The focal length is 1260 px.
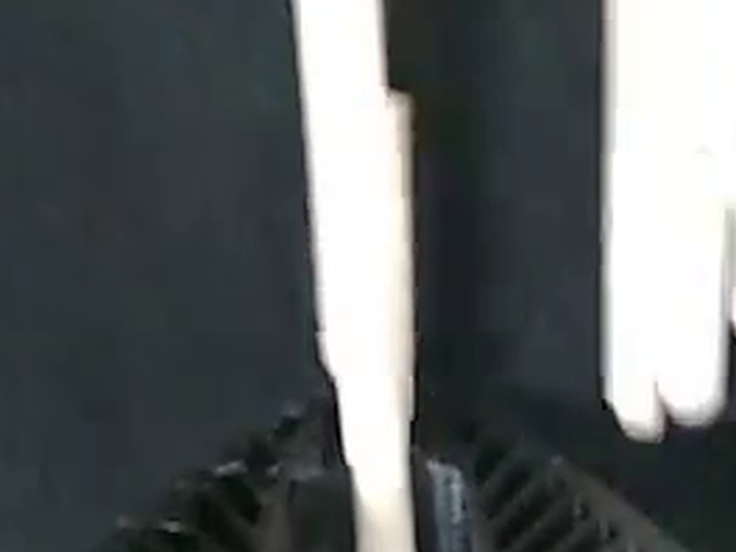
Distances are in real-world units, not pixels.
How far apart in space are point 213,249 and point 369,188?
0.67 inches

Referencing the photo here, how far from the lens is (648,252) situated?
11.8 centimetres

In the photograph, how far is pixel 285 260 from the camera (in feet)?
0.396

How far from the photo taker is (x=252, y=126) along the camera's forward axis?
11.4 centimetres

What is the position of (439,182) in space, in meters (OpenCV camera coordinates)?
(0.007, -0.009, 0.117)

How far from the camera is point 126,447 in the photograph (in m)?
0.134

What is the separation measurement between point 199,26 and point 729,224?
0.169 feet

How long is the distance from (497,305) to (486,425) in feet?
0.039

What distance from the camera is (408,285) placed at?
0.121m

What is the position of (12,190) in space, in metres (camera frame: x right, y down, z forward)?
(-0.033, -0.008, 0.120)

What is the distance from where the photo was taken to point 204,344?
126mm

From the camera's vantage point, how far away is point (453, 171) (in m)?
0.116

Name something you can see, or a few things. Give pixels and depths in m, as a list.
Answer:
- single chopstick [335,37]: 0.109 m

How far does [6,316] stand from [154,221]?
1.9cm

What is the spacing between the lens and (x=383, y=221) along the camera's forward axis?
11.6 cm
